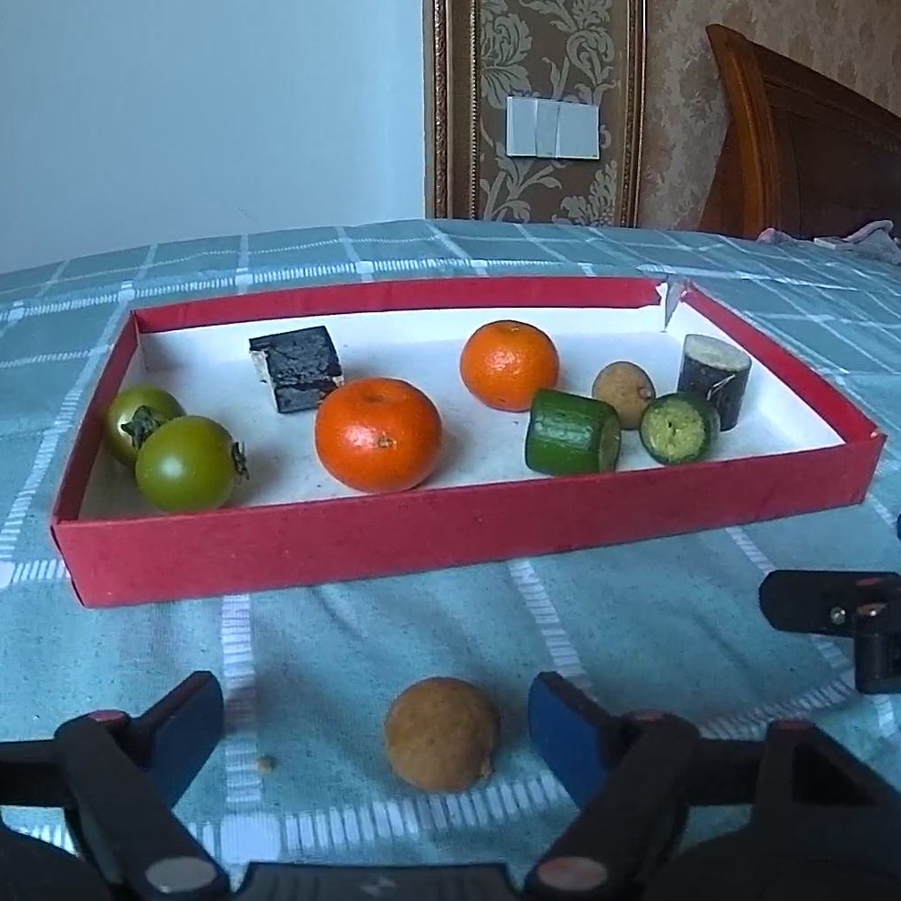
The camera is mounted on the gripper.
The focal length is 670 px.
gripper aperture needed for the small round brown fruit at (439, 731)? Report lengths in inches.
=> It's about 1.0 inches across.
